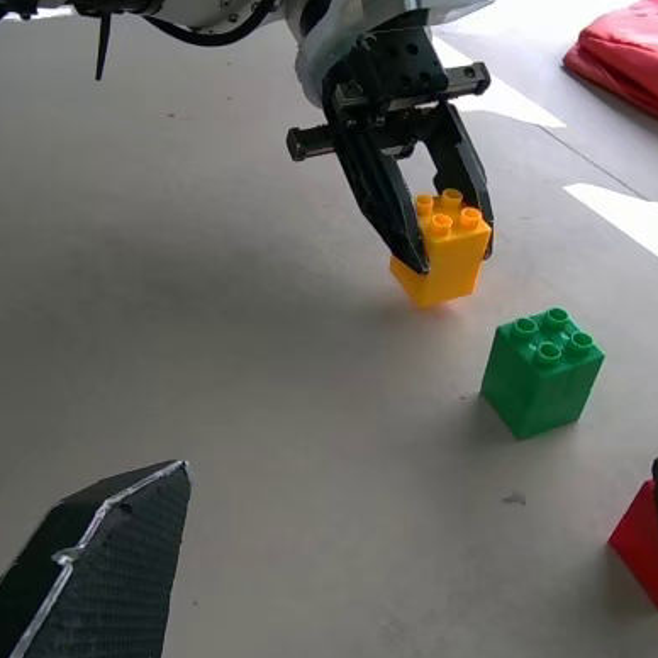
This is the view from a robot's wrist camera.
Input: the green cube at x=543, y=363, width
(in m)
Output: 0.047 m
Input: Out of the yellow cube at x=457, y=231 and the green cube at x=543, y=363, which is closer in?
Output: The green cube
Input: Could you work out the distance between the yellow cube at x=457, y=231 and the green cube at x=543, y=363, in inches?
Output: 3.2 in
